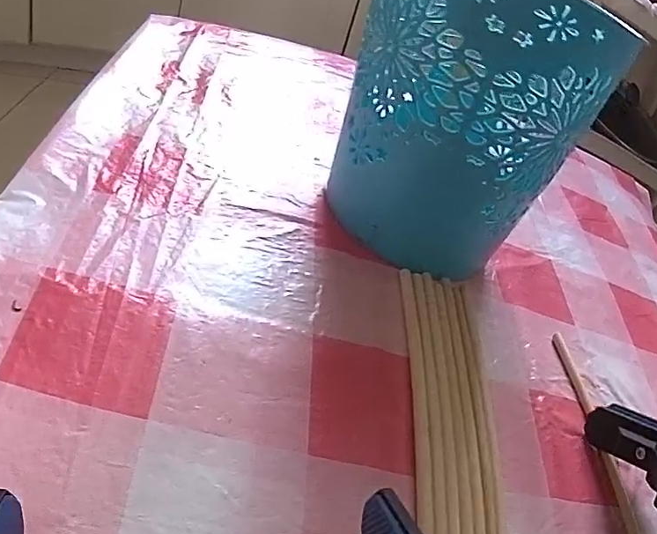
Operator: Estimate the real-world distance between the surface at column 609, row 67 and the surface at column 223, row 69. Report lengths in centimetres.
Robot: 29.0 cm
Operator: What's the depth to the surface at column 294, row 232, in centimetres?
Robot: 28.3 cm
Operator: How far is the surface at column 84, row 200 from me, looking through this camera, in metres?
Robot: 0.244 m
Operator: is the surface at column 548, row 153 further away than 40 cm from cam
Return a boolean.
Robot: false
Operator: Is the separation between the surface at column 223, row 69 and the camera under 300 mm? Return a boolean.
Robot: false
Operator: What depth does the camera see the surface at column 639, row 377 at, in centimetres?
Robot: 30.9 cm
